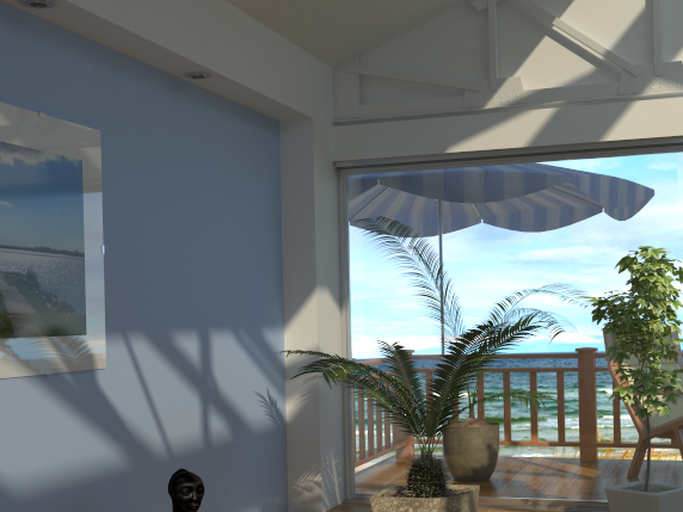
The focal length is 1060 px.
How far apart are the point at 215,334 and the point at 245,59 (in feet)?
4.35

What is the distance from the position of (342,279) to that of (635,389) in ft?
6.33

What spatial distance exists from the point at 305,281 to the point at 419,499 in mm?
1555

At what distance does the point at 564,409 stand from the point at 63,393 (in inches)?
118

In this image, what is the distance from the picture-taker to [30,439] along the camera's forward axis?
3.69m

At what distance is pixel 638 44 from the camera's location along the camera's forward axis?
5767 mm

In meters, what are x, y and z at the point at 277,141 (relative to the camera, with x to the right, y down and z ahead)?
(-0.36, -0.64, 5.97)

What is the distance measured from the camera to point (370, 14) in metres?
5.74

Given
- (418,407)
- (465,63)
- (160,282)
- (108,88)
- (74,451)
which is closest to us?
(74,451)

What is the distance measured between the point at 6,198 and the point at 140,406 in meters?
1.17

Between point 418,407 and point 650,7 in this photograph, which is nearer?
point 418,407

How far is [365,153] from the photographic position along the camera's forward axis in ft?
20.2

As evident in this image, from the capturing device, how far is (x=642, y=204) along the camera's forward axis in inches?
226

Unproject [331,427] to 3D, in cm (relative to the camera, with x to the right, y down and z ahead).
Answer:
(-6, 99, 602)

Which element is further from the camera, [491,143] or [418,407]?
[491,143]

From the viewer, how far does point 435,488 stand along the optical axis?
4980 mm

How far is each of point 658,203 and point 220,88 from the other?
7.91ft

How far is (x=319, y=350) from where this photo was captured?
5.89 m

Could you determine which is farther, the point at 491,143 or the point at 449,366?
the point at 491,143

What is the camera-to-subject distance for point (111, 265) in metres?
4.26

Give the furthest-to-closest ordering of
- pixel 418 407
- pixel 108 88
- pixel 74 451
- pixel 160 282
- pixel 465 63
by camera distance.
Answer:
1. pixel 465 63
2. pixel 418 407
3. pixel 160 282
4. pixel 108 88
5. pixel 74 451

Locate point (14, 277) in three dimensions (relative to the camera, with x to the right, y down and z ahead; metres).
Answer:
(-1.12, 0.08, 3.65)

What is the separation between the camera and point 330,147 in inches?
244
